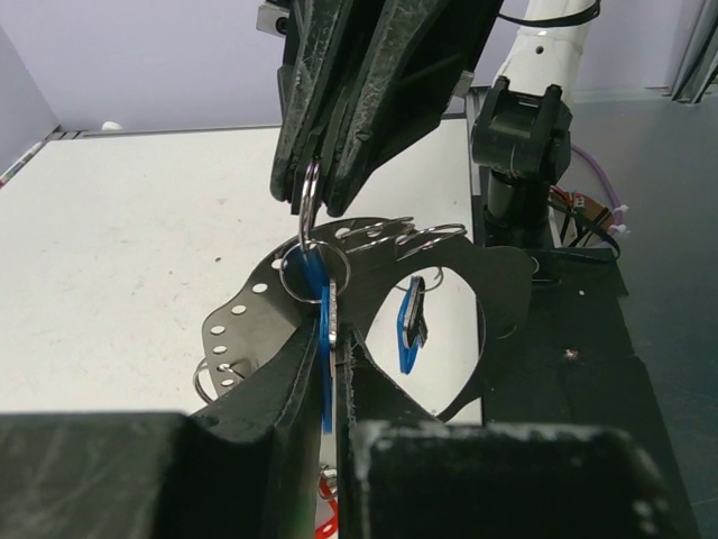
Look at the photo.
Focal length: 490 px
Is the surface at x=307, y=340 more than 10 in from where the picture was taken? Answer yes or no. no
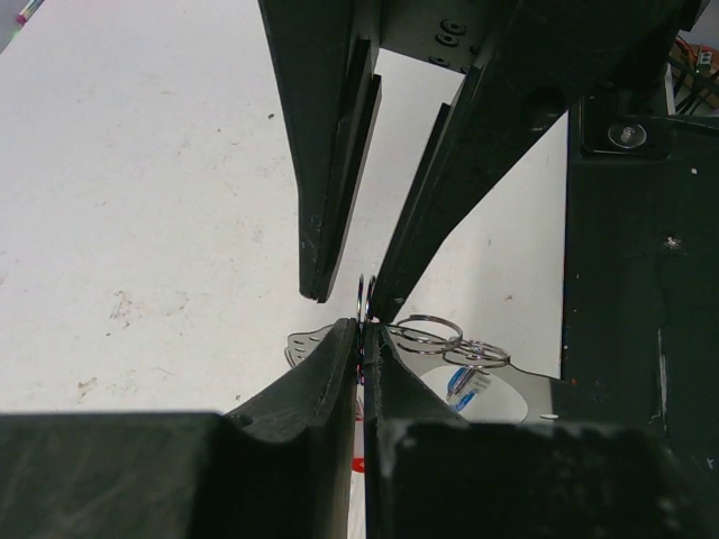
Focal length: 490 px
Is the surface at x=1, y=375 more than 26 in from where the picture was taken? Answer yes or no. no
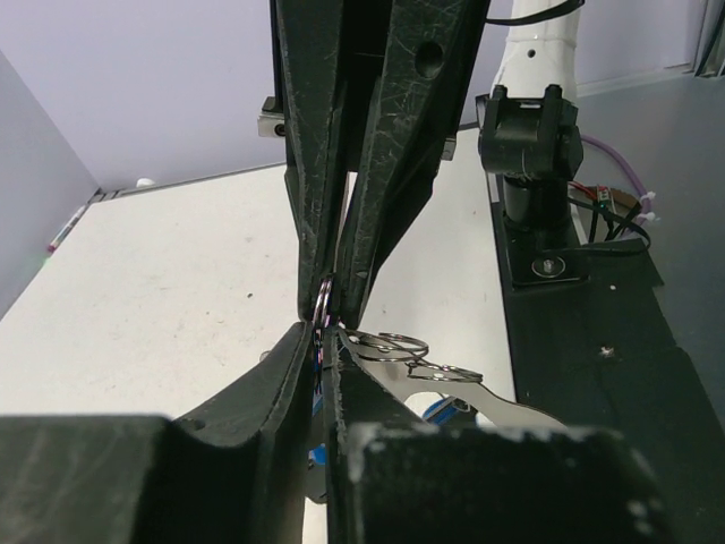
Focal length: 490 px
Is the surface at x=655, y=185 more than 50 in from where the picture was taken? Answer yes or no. no
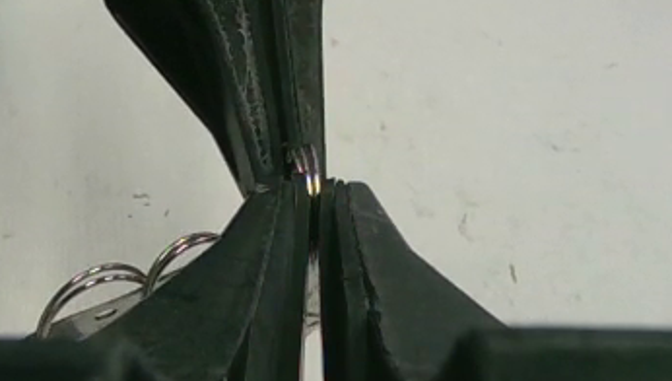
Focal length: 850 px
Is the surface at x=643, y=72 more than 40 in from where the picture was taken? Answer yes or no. no
